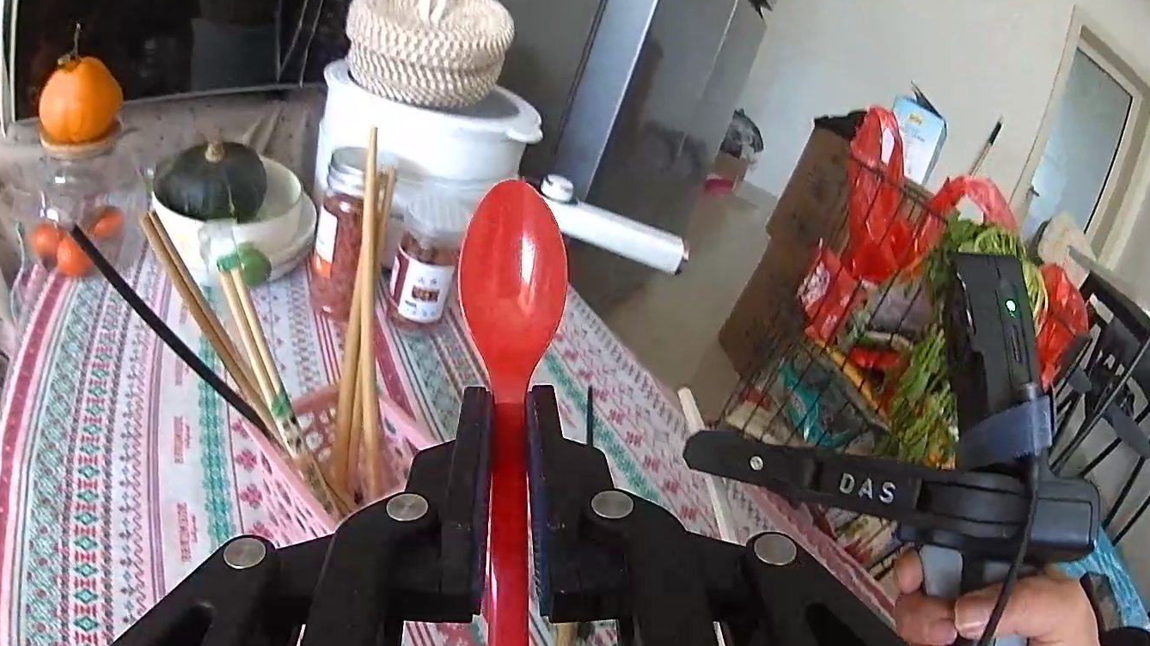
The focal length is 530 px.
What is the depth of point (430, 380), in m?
0.444
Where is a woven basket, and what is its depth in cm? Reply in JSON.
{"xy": [423, 43], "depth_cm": 41.6}
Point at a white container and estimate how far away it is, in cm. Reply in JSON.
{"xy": [471, 143], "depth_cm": 48.5}
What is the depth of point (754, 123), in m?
2.692
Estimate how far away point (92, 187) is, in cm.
36.9
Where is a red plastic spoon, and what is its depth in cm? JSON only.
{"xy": [514, 267], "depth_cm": 13.9}
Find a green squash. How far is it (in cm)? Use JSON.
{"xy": [213, 179], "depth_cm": 41.5}
